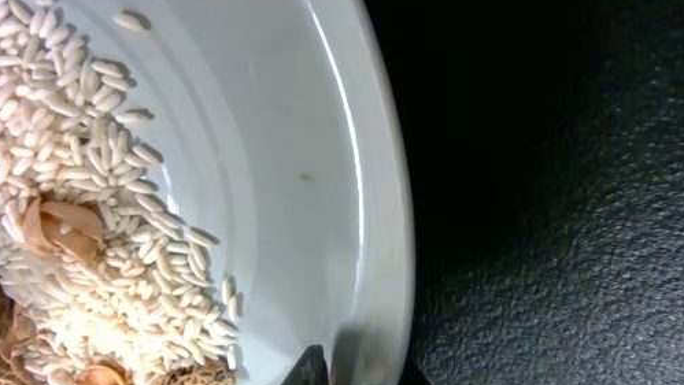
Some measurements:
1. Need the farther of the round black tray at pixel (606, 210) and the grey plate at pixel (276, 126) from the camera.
The grey plate sits farther back.
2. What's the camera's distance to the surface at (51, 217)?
Its depth is about 4.6 inches.
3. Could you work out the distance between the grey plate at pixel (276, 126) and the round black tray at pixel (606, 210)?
Approximately 2.4 inches.
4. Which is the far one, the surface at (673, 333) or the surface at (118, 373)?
My answer is the surface at (118, 373).
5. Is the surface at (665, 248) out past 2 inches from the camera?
Yes
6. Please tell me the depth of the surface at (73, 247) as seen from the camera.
About 4.6 inches.
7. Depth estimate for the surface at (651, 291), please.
Its depth is about 2.8 inches.
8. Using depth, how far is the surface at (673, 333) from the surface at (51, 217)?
Roughly 5.6 inches in a straight line.
